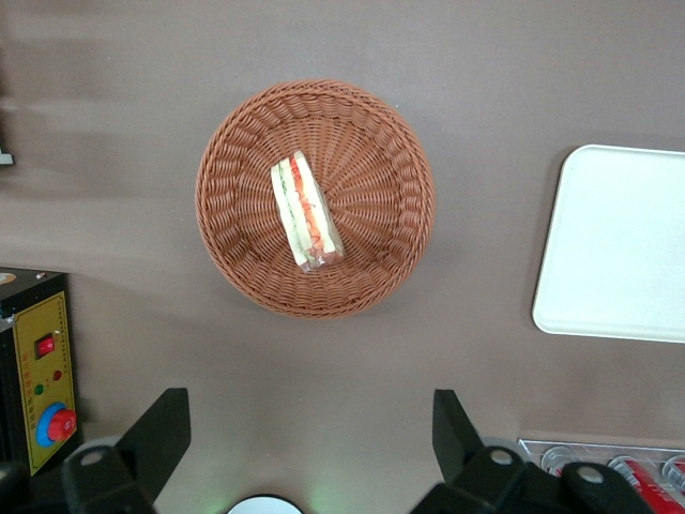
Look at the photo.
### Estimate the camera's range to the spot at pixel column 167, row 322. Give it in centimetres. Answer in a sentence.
The spot at pixel column 167, row 322 lies at roughly 61.0 cm from the camera.

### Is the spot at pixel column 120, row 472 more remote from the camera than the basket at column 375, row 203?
no

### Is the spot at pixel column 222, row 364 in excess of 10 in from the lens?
yes

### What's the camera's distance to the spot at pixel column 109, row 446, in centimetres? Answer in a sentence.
The spot at pixel column 109, row 446 is at a depth of 10.9 cm.

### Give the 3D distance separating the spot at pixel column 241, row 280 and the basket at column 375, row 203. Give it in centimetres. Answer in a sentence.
The straight-line distance between the spot at pixel column 241, row 280 and the basket at column 375, row 203 is 20.2 cm.

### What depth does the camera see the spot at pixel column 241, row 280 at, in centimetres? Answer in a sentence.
The camera is separated from the spot at pixel column 241, row 280 by 54.3 cm.

